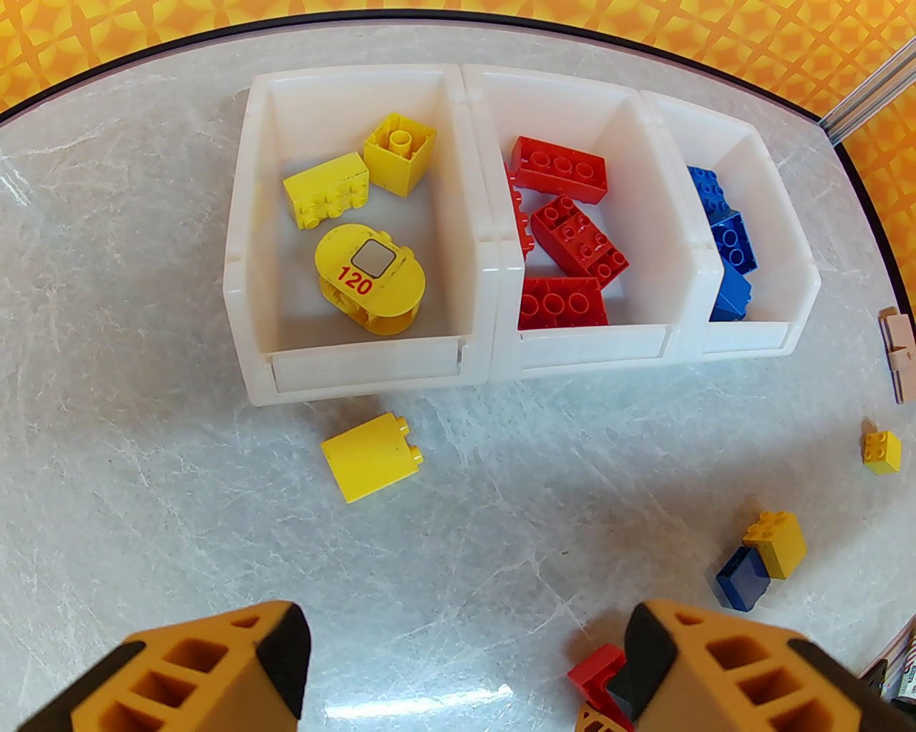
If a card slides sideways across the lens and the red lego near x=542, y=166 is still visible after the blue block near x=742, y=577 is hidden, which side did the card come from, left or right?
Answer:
right
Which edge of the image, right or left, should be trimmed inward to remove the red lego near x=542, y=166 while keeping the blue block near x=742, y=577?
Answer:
left
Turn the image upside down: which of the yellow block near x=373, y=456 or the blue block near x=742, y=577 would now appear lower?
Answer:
the yellow block
